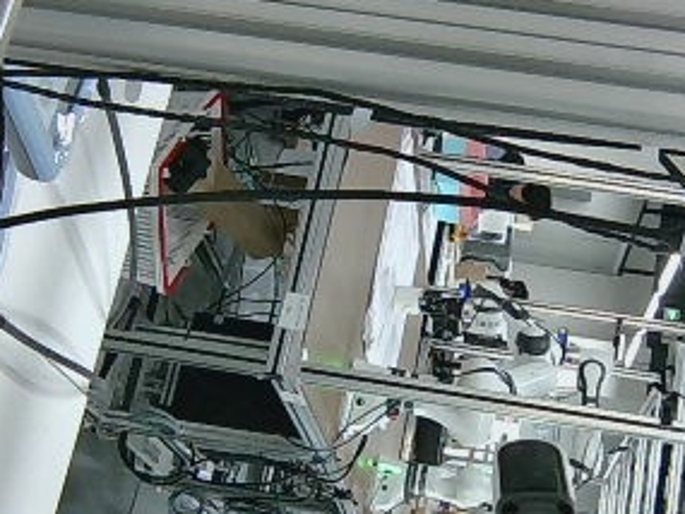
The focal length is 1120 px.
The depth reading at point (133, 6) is 0.522 metres.
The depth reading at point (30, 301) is 1.056 metres.
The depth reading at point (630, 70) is 0.484 metres.
